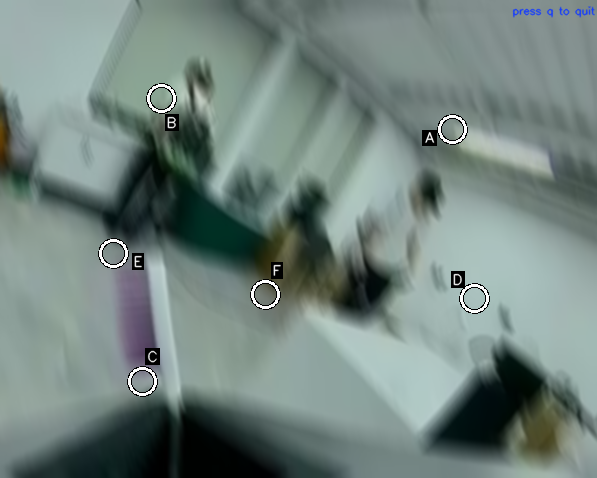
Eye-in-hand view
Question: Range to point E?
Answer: 6.7 ft

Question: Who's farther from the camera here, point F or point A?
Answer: point A

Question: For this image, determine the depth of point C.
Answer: 3.9 ft

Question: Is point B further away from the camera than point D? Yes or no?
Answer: no

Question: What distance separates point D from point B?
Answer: 14.6 ft

